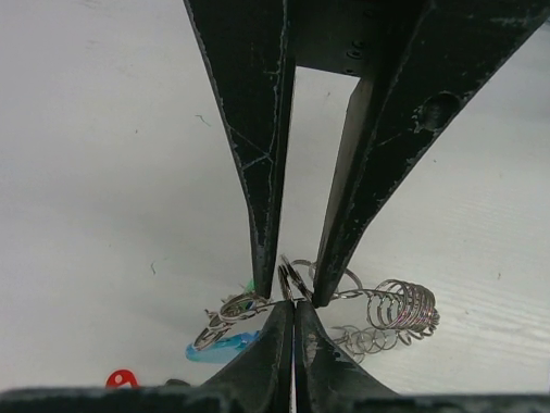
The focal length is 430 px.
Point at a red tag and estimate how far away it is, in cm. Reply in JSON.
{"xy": [123, 378], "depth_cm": 30.5}
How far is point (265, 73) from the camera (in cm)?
8.5
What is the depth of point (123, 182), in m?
0.352
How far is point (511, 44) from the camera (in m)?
0.072
